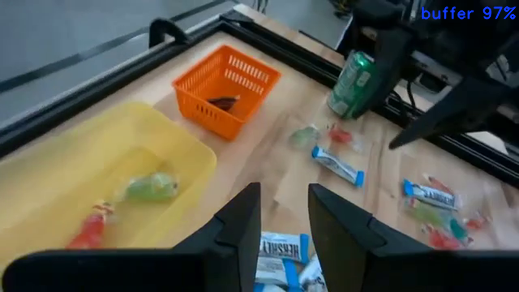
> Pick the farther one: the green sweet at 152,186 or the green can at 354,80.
The green can.
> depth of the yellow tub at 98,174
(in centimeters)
29.3 cm.
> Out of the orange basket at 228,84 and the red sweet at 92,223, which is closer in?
The red sweet.
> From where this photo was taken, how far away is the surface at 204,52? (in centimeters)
50.5 cm.
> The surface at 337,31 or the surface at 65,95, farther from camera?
The surface at 337,31.
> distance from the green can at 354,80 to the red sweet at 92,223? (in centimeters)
41.8 cm.
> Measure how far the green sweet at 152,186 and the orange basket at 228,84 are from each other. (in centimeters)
24.3 cm.
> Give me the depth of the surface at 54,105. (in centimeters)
31.4 cm.
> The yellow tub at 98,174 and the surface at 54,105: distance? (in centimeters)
10.7 cm.
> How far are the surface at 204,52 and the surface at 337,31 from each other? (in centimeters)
296.0 cm.
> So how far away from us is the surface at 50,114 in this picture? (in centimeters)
30.2 cm.
